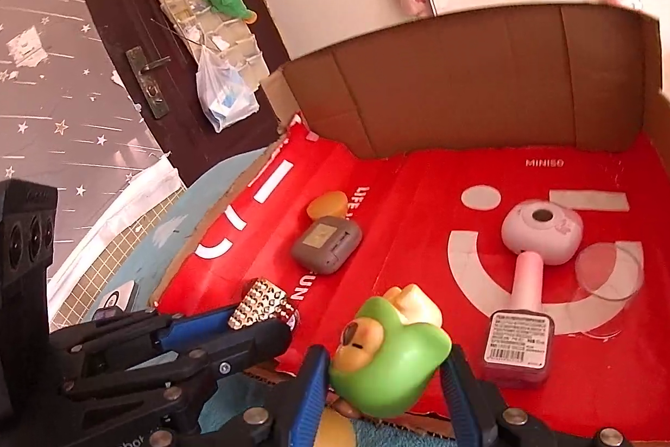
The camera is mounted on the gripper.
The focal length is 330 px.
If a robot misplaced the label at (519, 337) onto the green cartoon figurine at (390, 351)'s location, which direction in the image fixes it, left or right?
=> right
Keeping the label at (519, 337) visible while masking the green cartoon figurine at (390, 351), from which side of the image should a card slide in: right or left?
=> left
